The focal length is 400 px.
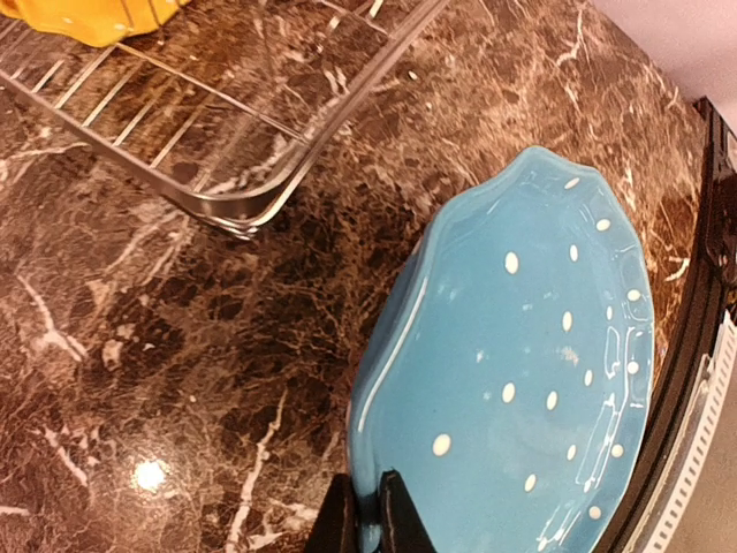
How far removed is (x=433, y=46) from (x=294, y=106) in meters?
0.130

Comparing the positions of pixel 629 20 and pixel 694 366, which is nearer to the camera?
pixel 694 366

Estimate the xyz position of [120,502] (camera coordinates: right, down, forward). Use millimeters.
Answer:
(-132, 124, 166)

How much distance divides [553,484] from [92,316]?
250 millimetres

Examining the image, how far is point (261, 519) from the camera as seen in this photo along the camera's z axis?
0.182 metres

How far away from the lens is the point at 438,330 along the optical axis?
11.2 cm

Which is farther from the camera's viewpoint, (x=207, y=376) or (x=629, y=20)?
(x=629, y=20)

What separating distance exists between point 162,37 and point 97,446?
275mm

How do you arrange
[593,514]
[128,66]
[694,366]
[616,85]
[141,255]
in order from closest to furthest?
[593,514] → [141,255] → [128,66] → [694,366] → [616,85]

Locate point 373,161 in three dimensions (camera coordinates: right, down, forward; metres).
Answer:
(0.009, -0.072, 0.239)

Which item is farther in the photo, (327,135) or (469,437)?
(327,135)

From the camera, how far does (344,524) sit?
6.8 cm

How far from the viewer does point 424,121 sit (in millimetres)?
254

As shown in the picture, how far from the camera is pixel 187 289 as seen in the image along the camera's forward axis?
0.200 metres

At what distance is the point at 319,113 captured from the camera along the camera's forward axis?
23.9cm

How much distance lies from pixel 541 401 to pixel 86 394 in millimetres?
226

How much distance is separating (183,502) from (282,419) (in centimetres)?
7.5

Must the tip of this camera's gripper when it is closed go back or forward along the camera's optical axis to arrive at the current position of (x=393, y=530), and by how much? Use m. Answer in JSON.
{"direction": "back", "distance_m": 0.028}

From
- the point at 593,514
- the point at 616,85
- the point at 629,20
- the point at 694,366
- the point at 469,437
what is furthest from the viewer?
the point at 629,20

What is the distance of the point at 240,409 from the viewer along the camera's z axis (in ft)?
0.634

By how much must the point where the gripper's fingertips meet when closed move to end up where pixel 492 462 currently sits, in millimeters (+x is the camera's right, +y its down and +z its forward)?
(46, 13, 35)

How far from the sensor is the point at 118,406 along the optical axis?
0.586 feet

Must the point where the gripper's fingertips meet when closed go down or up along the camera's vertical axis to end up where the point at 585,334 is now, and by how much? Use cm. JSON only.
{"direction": "up", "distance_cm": 2.9}

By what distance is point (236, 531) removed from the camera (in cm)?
17.8

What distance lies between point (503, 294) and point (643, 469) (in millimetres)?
259

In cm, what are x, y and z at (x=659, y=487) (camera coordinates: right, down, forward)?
(25.5, 17.8, 23.4)

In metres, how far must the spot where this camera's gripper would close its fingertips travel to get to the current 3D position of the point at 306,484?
0.118
